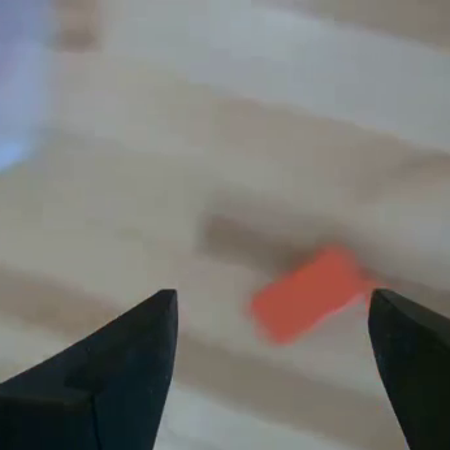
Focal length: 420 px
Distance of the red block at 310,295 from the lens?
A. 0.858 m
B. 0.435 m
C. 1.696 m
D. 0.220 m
D

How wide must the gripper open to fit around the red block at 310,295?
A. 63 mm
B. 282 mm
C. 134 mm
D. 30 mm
D

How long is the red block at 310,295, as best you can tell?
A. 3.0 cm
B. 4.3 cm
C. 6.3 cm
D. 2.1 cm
C

